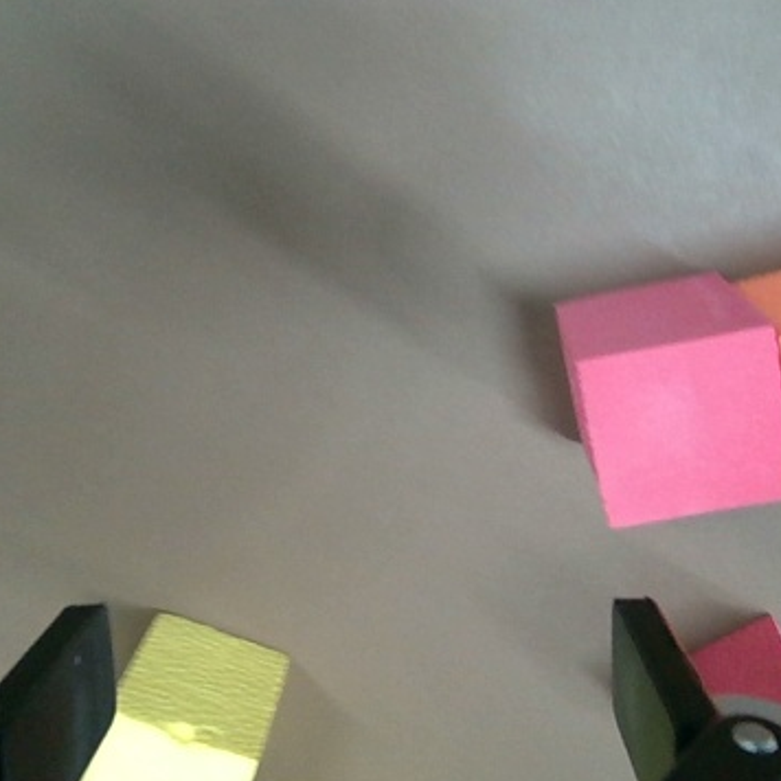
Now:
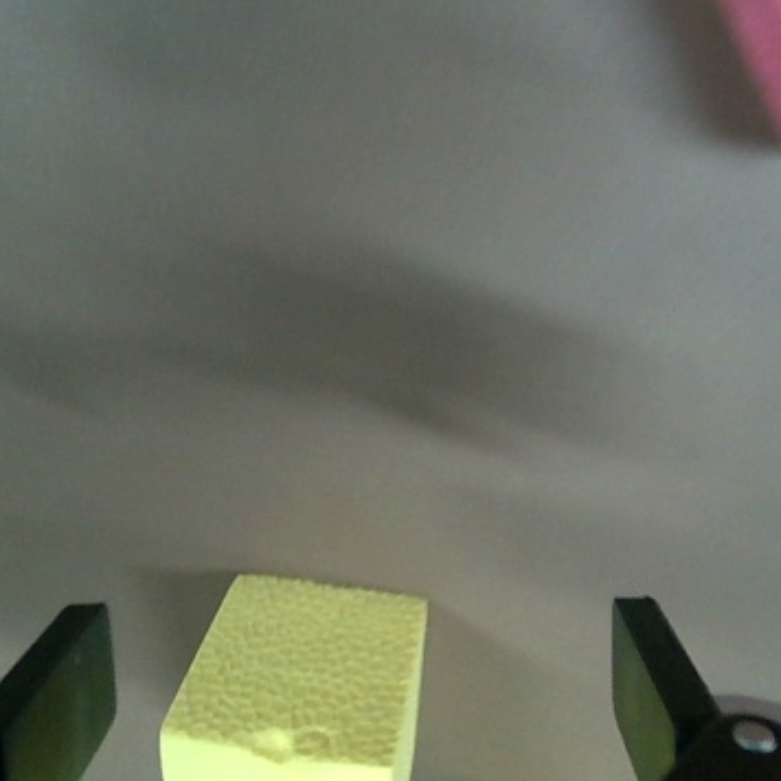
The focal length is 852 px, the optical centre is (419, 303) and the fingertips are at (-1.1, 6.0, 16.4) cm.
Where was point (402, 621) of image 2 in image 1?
[271, 668]
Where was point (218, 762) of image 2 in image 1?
[144, 736]
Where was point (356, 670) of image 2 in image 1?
[238, 694]
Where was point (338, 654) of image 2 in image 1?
[227, 682]
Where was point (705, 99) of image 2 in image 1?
[541, 402]
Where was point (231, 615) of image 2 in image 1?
[156, 640]
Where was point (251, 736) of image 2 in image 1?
[167, 724]
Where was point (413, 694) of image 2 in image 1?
[272, 718]
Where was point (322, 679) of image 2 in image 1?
[216, 696]
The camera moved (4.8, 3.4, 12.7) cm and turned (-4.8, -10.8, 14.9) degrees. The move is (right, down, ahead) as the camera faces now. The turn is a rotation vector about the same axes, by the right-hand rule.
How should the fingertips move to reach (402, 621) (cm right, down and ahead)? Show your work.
In image 1: (271, 668)
Lens distortion: small
Corrected for the turn = (271, 668) rotated by (4.8, 10.8, -14.9) degrees = (519, 590)
Disparity in x = 519 - 402 = 117 px
Pixels from centre = 519 - 419 = 100 px
Depth = (focal length · move right - pixels from centre · move ahead) / disparity = (852 · 4.8 - 100 · 12.7) / 117 = (4089.6 - 1270) / 117 = 2819.6 / 117 = 24.1 cm
Right of the camera = (x - centre x) · depth / focal length = (402 - 419) · 24.1 / 852 = -0.5 cm
Down from the camera = (y - centre y) · depth / focal length = (621 - 303) · 24.1 / 852 = 9.0 cm
Offset = (right, down, depth) - fingertips = (-0.5, 9.0, 24.1) - (-1.1, 6.0, 16.4) = (0.6, 3.0, 7.7) cm
Between the fingers? no
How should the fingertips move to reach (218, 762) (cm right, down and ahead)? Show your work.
In image 1: (144, 736)
Lens distortion: small
Corrected for the turn = (144, 736) rotated by (4.8, 10.8, -14.9) degrees = (420, 671)
Disparity in x = 420 - 218 = 202 px
Pixels from centre = 420 - 419 = 1 px
Depth = (focal length · move right - pixels from centre · move ahead) / disparity = (852 · 4.8 - 1 · 12.7) / 202 = (4089.6 - 12.7) / 202 = 4076.9 / 202 = 20.2 cm
Right of the camera = (x - centre x) · depth / focal length = (218 - 419) · 20.2 / 852 = -4.8 cm
Down from the camera = (y - centre y) · depth / focal length = (762 - 303) · 20.2 / 852 = 10.9 cm
Offset = (right, down, depth) - fingertips = (-4.8, 10.9, 20.2) - (-1.1, 6.0, 16.4) = (-3.7, 4.9, 3.8) cm
Between the fingers? no
